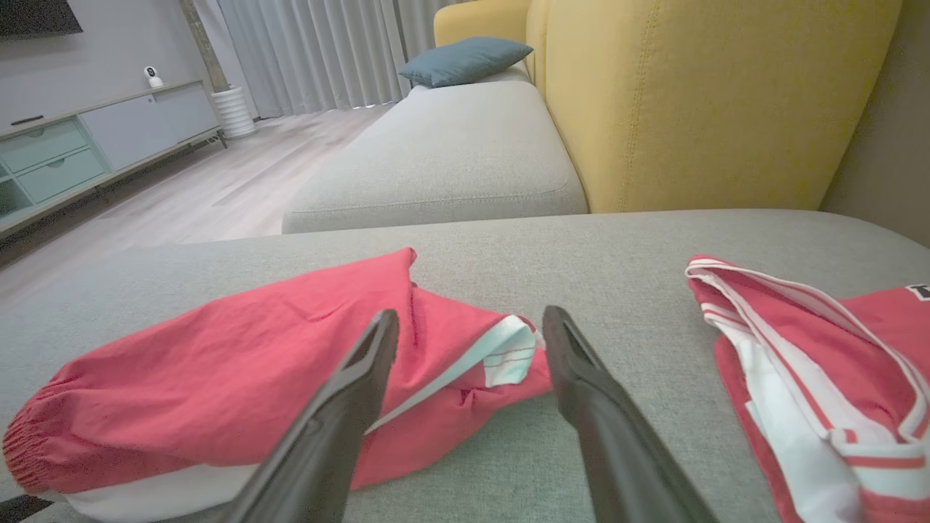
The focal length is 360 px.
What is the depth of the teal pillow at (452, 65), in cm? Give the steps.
Real span ≈ 54.9 cm
Edges: (406, 78), (525, 45)
Apparent span = √((525 - 406)² + (78 - 45)²) = 123 px
Distance = focal length × real span / apparent span = 360 × 54.9 / 123 = 160.7 cm
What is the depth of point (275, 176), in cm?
198.4
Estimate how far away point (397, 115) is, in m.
1.075
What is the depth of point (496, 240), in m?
0.378
